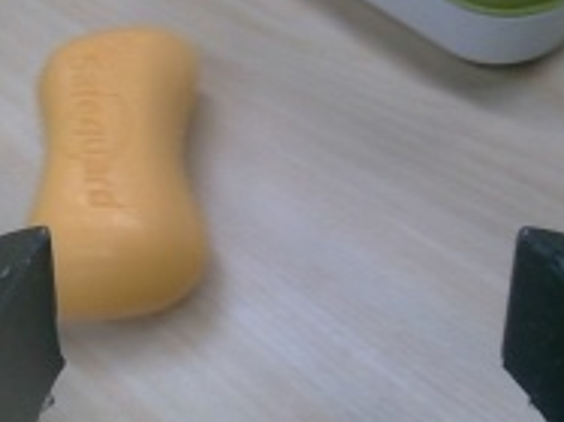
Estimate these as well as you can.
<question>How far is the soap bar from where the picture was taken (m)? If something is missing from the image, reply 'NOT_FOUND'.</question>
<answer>0.164</answer>
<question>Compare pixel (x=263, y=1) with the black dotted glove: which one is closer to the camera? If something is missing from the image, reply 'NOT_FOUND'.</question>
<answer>NOT_FOUND</answer>
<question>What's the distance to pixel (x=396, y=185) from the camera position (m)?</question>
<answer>0.189</answer>
